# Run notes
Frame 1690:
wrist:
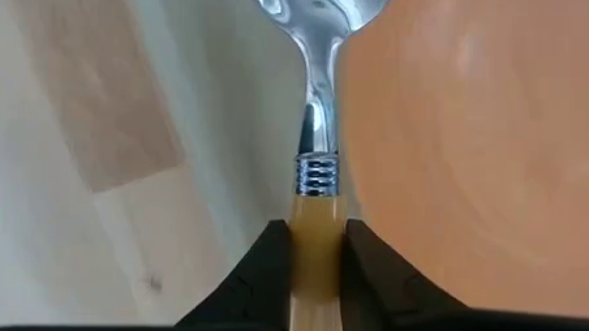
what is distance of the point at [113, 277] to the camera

193 millimeters

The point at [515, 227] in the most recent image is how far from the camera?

185 millimeters

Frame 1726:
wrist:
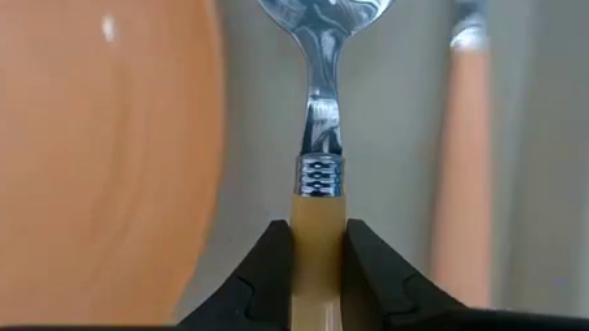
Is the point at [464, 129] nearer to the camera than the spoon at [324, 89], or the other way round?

the spoon at [324, 89]

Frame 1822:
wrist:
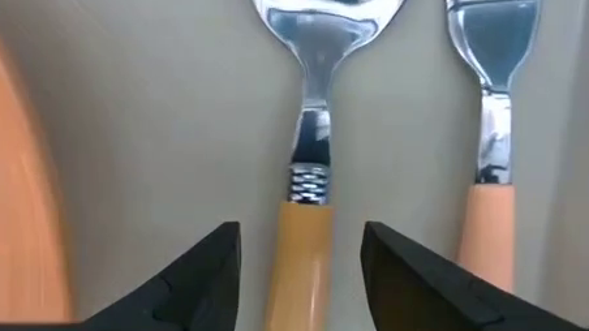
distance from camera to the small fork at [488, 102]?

119 millimeters

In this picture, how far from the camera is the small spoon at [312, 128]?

116 millimeters

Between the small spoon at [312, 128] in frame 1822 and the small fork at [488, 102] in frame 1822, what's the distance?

48 millimeters

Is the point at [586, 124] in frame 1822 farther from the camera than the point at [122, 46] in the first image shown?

no

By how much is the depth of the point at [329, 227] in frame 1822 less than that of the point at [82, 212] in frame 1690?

68 millimeters

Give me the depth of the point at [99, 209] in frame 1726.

146 millimeters

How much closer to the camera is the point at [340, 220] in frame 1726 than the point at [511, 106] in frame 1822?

27 millimeters

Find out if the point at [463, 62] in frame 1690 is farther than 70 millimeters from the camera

yes

